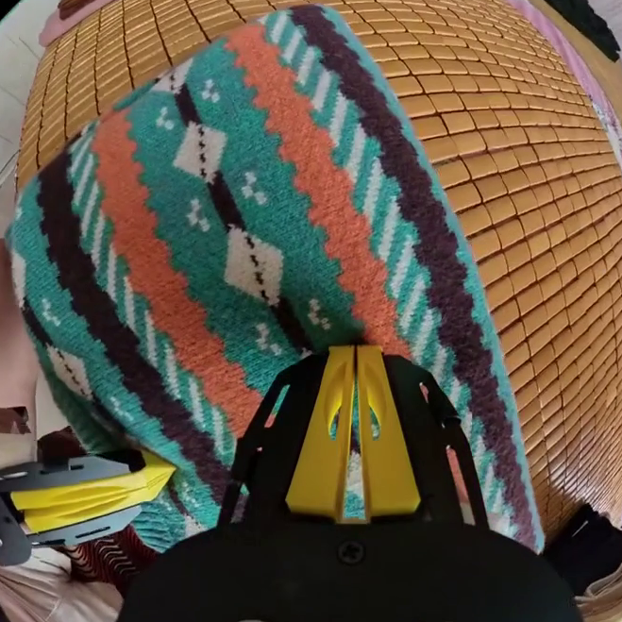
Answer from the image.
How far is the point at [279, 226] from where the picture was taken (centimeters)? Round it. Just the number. 13
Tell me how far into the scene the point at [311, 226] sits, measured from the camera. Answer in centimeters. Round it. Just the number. 13
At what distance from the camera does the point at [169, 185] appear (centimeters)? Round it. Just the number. 12
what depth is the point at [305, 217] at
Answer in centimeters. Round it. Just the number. 13
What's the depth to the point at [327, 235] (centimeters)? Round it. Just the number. 13
